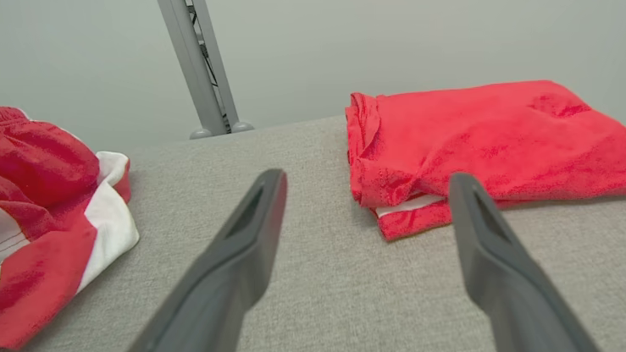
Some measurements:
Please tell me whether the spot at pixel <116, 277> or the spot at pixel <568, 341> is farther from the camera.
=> The farther one is the spot at pixel <116, 277>.
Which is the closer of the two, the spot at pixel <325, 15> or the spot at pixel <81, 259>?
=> The spot at pixel <81, 259>, I think.
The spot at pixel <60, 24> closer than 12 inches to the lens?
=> no
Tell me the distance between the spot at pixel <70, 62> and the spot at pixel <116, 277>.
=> ~21.0 inches
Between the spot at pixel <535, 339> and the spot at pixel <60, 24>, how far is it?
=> It's about 29.6 inches.
